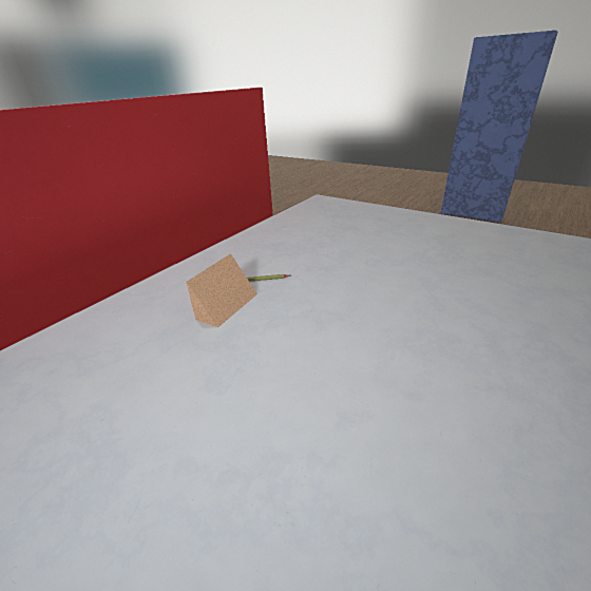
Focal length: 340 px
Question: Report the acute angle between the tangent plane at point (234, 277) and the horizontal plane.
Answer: around 56°

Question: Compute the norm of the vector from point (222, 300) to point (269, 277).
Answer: around 15.7 cm

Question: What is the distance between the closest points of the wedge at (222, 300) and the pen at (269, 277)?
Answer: around 2.4 cm

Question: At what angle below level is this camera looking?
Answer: around 33°

